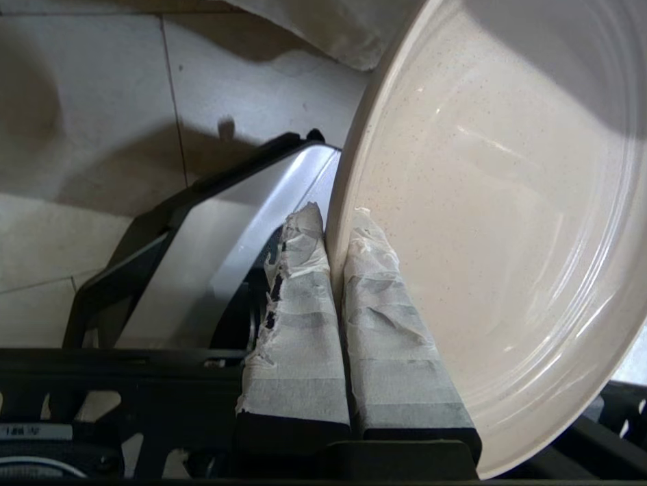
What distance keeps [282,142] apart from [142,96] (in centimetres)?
24.6

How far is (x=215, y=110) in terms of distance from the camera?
0.642m

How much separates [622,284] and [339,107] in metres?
0.599

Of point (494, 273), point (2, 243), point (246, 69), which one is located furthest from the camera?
point (246, 69)

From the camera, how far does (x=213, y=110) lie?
0.641m

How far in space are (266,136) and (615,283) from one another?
56.4 centimetres

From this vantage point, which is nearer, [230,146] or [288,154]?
[288,154]

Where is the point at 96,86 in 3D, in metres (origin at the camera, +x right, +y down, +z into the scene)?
(-0.297, -0.203, 0.555)

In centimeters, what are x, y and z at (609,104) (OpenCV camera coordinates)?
(11.9, -5.8, 19.2)

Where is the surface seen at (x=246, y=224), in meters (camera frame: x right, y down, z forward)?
(-0.081, -0.019, 0.455)

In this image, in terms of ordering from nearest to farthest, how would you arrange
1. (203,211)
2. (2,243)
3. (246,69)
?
(203,211)
(2,243)
(246,69)

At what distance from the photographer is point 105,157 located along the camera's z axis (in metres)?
0.584

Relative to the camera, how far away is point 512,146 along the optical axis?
7.11 inches

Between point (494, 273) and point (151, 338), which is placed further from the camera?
point (151, 338)

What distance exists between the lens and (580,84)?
185 millimetres

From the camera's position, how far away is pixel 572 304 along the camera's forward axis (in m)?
0.209

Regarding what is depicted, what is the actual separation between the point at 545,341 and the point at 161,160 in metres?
0.558

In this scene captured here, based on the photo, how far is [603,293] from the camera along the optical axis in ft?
0.690

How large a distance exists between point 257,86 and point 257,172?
0.885 feet

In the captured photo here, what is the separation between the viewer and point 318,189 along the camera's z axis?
48.3 centimetres

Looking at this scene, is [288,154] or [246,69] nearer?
[288,154]

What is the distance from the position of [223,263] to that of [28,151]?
0.316 meters

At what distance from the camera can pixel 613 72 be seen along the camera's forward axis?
0.610 feet
